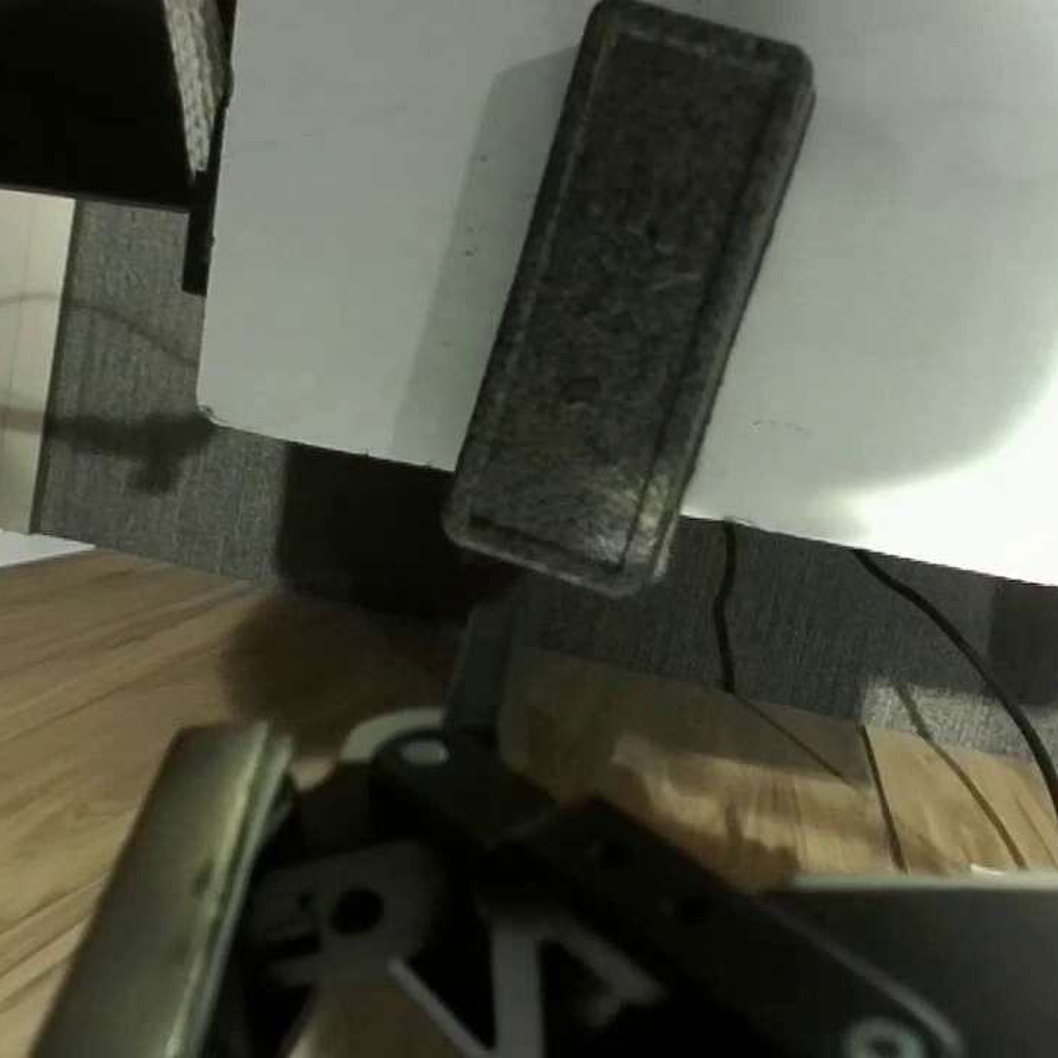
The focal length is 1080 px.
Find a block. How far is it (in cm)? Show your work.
Pixel: (631, 296)
Edges: (517, 266), (738, 331)
Apparent span = √((738 − 517)² + (331 − 266)²) = 230 px
True span ≈ 5.4 cm
Depth = focal length × true span / apparent span = 1080 × 5.4 / 230 = 25.4 cm
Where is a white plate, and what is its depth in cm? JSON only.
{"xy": [969, 193], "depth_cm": 25.7}
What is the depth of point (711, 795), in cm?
88.9
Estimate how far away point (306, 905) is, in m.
0.111
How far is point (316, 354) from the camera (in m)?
0.286
